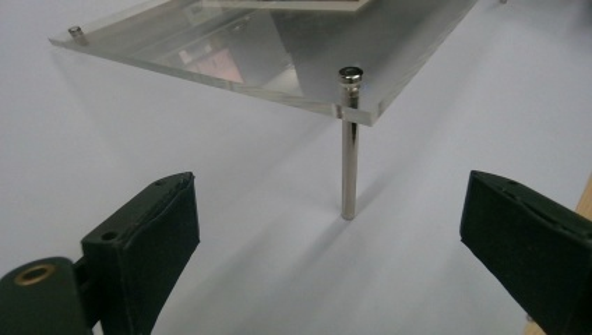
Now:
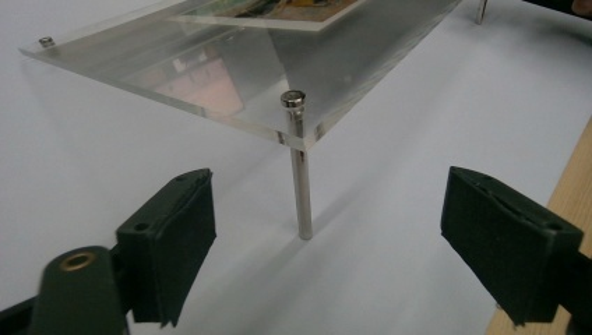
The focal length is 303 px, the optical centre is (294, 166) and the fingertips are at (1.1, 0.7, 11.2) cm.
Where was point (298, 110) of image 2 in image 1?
[355, 86]
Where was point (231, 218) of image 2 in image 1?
[272, 198]
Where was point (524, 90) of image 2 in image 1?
[556, 70]
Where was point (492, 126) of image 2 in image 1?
[524, 106]
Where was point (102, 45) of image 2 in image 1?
[128, 32]
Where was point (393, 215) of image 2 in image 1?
[431, 196]
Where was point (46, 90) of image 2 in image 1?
[78, 78]
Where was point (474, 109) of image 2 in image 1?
[504, 90]
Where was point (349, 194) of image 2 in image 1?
[388, 175]
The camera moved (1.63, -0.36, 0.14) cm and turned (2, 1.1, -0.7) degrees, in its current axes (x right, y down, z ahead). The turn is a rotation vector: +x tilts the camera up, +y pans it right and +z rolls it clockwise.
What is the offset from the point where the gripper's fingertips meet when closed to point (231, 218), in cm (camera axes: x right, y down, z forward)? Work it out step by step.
Match in image 1: (272, 198)
Lens distortion: small
Corrected for the turn = (272, 198) rotated by (-2, -1.1, 0.7) degrees = (266, 208)
Shift in x = 266 - 231 = 35 px
Pixels from centre = 266 - 294 = -28 px
Depth = (focal length × move right - pixels from centre × move ahead) / shift = (303 × 1.63 - (-28) × 0.14) / 35 = (493.89 - (-3.92)) / 35 = 497.81 / 35 = 14.2 cm
Right of the camera = (x - centre x) × depth / focal length = (231 - 294) × 14.2 / 303 = -3.0 cm
Down from the camera = (y - centre y) × depth / focal length = (218 - 166) × 14.2 / 303 = 2.4 cm
From the fingertips = (right, down, depth) - fingertips = (-3.0, 2.4, 14.2) - (1.1, 0.7, 11.2) = (-4.1, 1.7, 3.0) cm
Between the fingers? no
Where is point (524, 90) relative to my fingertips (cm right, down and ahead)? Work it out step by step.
Match in image 1: (556, 70)
Lens distortion: small
Corrected for the turn = (556, 70) rotated by (-2, -1.1, 0.7) degrees = (545, 86)
Shift in x = 545 - 524 = 21 px
Pixels from centre = 545 - 294 = 251 px
Depth = (focal length × move right - pixels from centre × move ahead) / shift = (303 × 1.63 - 251 × 0.14) / 21 = (493.89 - 35.14) / 21 = 458.75 / 21 = 21.8 cm
Right of the camera ≈ 16.7 cm
Down from the camera ≈ -5.6 cm
From the fingertips = (right, down, depth) - fingertips = (16.7, -5.6, 21.8) - (1.1, 0.7, 11.2) = (15.6, -6.3, 10.6) cm
Between the fingers? no
